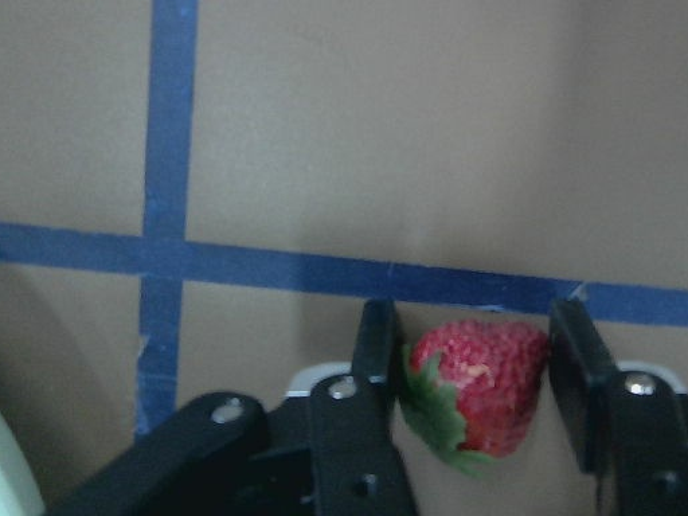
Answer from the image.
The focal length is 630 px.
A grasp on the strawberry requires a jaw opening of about 1.1 inches.
